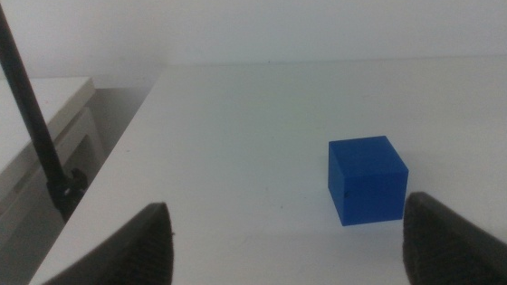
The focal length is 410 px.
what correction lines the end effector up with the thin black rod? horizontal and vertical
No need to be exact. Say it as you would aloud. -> Left by eleven inches; up by zero inches
